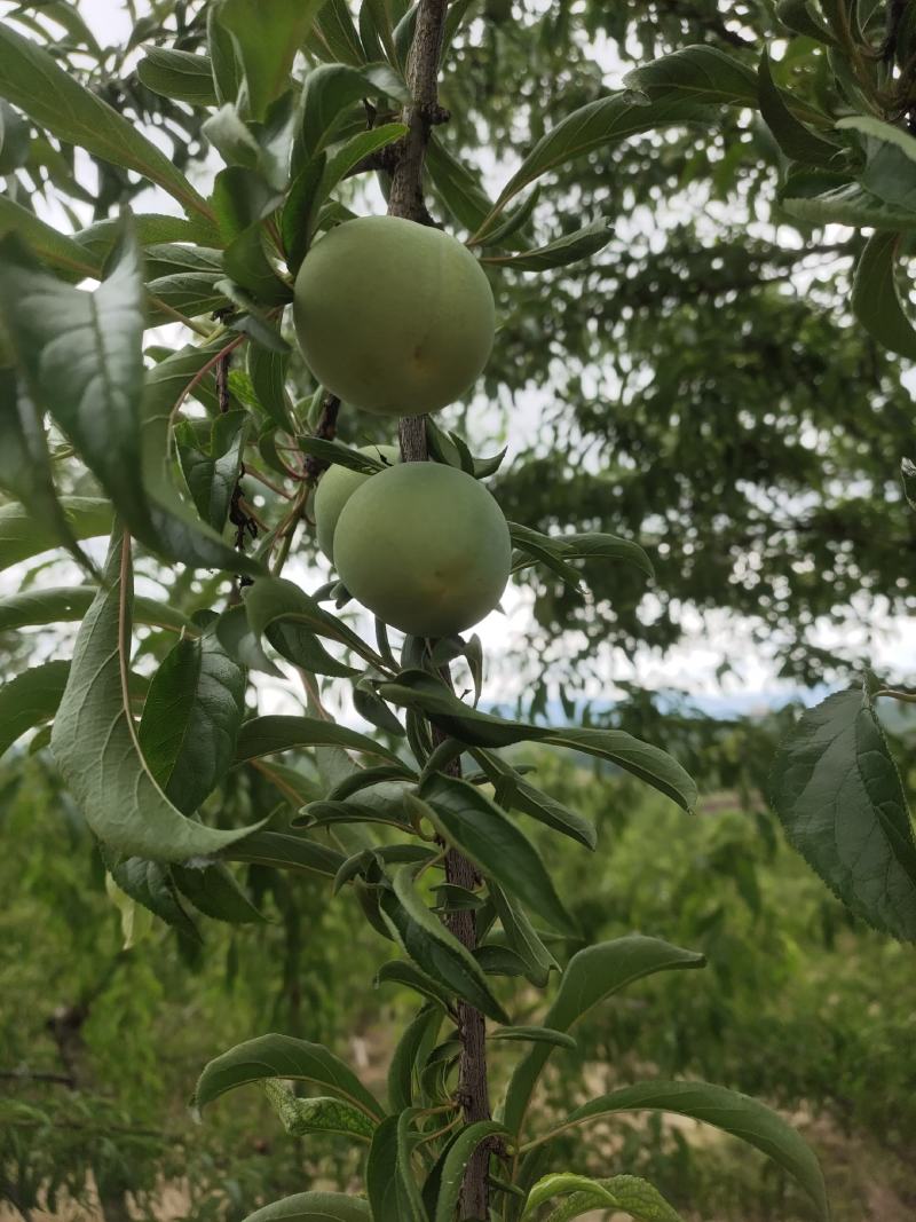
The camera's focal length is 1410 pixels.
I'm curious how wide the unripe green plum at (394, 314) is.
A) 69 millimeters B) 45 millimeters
B
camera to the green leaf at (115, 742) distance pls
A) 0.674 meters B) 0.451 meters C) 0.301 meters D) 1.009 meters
C
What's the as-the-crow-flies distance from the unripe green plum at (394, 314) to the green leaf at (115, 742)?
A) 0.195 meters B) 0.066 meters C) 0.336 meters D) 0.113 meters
D
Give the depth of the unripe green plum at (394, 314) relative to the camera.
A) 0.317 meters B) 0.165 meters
A
